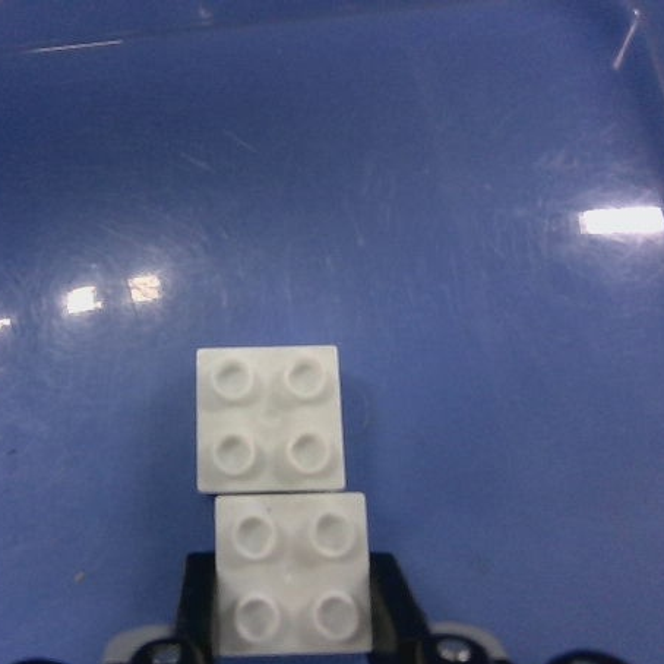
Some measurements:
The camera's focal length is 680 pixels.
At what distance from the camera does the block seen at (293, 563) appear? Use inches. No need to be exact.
Approx. 5in.

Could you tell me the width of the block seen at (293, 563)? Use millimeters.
Approx. 31mm.

